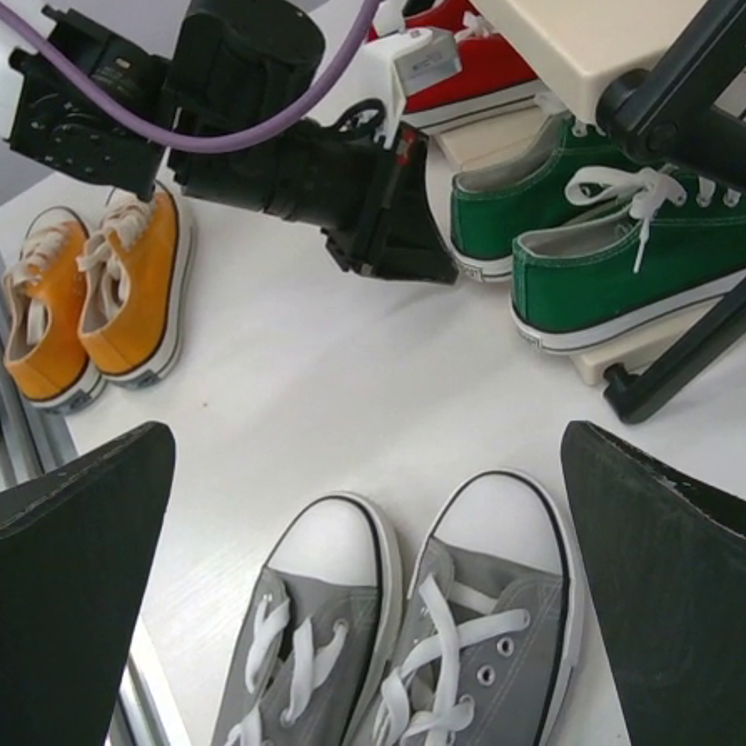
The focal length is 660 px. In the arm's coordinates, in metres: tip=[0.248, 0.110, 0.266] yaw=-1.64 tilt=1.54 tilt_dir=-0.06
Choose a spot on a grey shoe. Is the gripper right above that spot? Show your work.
Grey shoe: pixel (491, 630)
Going straight down, the gripper lands at: (471, 647)
Error right in the picture ~ 0.009 m
Error up in the picture ~ 0.008 m
Picture right, in the arm's axes = (cos(yaw), sin(yaw)) = (cos(-1.64), sin(-1.64)) = (-0.069, -0.998)
Picture up, in the arm's axes = (-sin(yaw), cos(yaw)) = (0.998, -0.069)
Move = error right * picture right + error up * picture up = 0.009 * (-0.069, -0.998) + 0.008 * (0.998, -0.069) = (0.007, -0.010) m
Goal = tip + move = (0.248, 0.110) + (0.007, -0.010) = (0.255, 0.100) m
Distance to move = sqrt(0.007**2 + (-0.010)**2) = 0.012 m
Lined up (within 0.02 m)? 0.012 < 0.02, so yes
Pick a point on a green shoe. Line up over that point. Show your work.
Green shoe: pixel (658, 252)
Going straight down, the gripper lands at: (471, 647)
Error right in the picture ~ 0.127 m
Error up in the picture ~ 0.198 m
Picture right, in the arm's axes = (cos(yaw), sin(yaw)) = (cos(-1.64), sin(-1.64)) = (-0.069, -0.998)
Picture up, in the arm's axes = (-sin(yaw), cos(yaw)) = (0.998, -0.069)
Move = error right * picture right + error up * picture up = 0.127 * (-0.069, -0.998) + 0.198 * (0.998, -0.069) = (0.189, -0.140) m
Goal = tip + move = (0.248, 0.110) + (0.189, -0.140) = (0.437, -0.030) m
Distance to move = sqrt(0.189**2 + (-0.140)**2) = 0.235 m
Lined up to begin with (within 0.02 m)? 0.235 >= 0.02, so no
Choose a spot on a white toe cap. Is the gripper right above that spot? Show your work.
White toe cap: pixel (499, 516)
Going straight down, the gripper lands at: (471, 647)
Error right in the picture ~ 0.018 m
Error up in the picture ~ 0.069 m
Picture right, in the arm's axes = (cos(yaw), sin(yaw)) = (cos(-1.64), sin(-1.64)) = (-0.069, -0.998)
Picture up, in the arm's axes = (-sin(yaw), cos(yaw)) = (0.998, -0.069)
Move = error right * picture right + error up * picture up = 0.018 * (-0.069, -0.998) + 0.069 * (0.998, -0.069) = (0.068, -0.023) m
Goal = tip + move = (0.248, 0.110) + (0.068, -0.023) = (0.316, 0.087) m
Distance to move = sqrt(0.068**2 + (-0.023)**2) = 0.072 m
Lined up (within 0.02 m)? 0.072 >= 0.02, so no
